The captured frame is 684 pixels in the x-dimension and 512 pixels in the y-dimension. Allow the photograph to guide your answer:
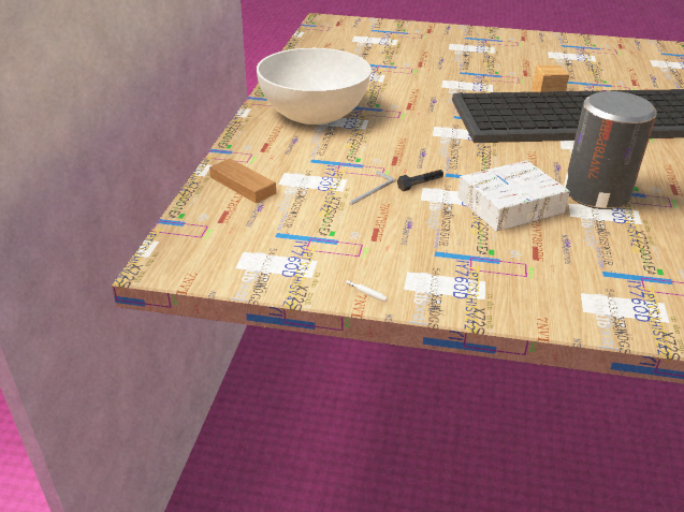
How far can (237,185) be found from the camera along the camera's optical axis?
0.785m

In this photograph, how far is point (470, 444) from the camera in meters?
1.383

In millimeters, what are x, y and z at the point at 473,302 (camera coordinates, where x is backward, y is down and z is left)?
(-643, 42, -120)

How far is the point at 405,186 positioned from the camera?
794 mm

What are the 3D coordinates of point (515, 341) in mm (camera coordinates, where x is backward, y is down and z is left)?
(-608, 75, -152)

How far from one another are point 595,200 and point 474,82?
369 millimetres

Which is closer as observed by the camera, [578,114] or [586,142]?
[586,142]

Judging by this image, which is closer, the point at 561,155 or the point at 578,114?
the point at 561,155

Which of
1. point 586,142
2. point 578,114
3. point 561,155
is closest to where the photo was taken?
point 586,142

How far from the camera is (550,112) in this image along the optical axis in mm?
944

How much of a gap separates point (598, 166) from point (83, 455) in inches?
28.90

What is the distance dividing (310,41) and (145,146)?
0.362 metres

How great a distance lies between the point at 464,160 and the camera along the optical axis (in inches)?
34.07

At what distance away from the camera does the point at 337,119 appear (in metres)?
0.937

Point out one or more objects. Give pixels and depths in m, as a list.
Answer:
- can (609, 148): 0.733 m
- keyboard (565, 110): 0.950 m
- block (243, 180): 0.785 m

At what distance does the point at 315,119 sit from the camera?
2.983ft

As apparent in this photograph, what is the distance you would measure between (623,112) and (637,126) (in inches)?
0.82

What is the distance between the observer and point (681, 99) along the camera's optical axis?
98.7 cm
